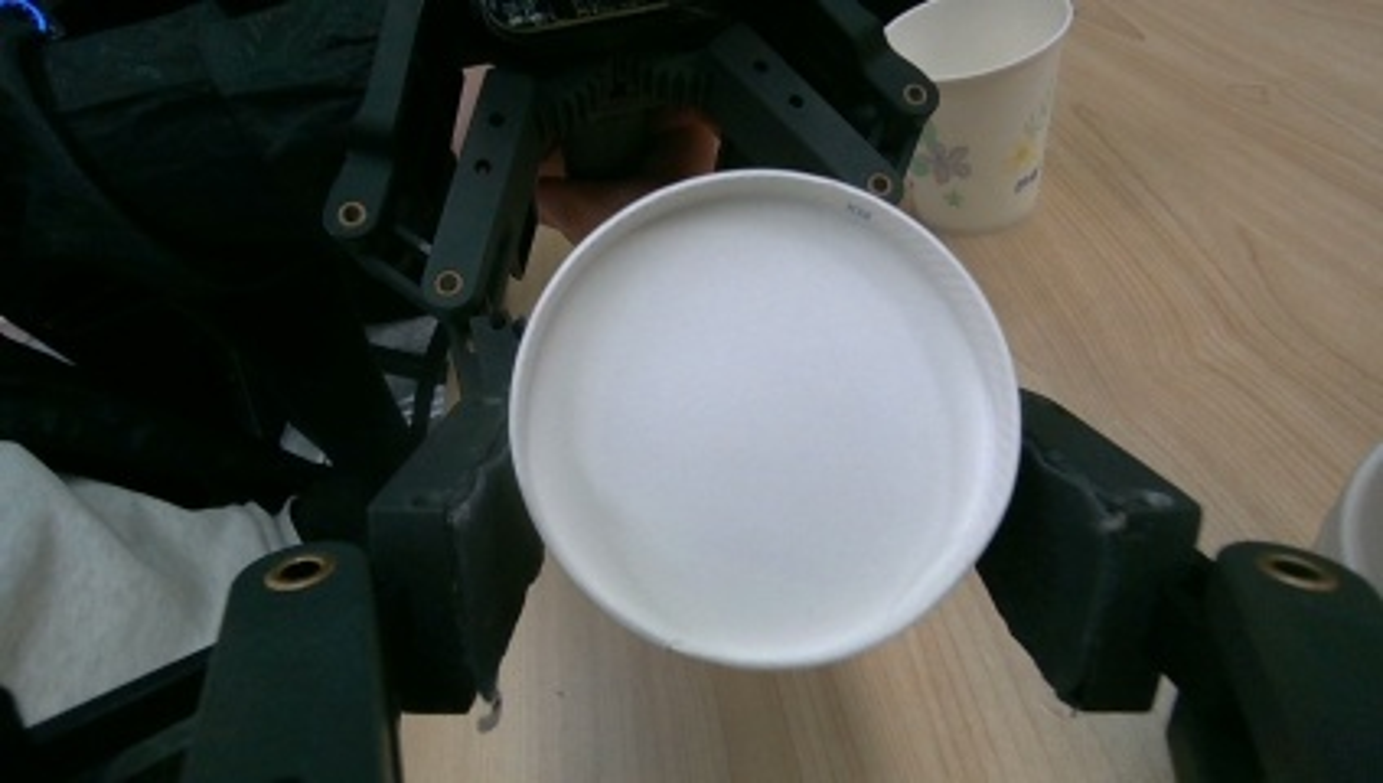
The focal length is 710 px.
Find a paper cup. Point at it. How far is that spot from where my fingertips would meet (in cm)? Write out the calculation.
Where the fingertips would meet: at (746, 432), depth ~ 11.2 cm
Paper cup: at (764, 399), depth ~ 7.8 cm
Ahead = object depth - fingertip depth = 7.8 - 11.2 = -3.4 cm
Right of the fingertips ~ -0.1 cm
Down from the fingertips ~ -0.6 cm
Distance = sqrt(ahead**2 + right**2 + down**2) = sqrt((-3.4)**2 + (-0.1)**2 + (-0.6)**2) = 3.5 cm
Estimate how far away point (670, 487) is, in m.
0.077
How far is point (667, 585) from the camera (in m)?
0.076
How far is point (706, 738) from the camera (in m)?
0.214
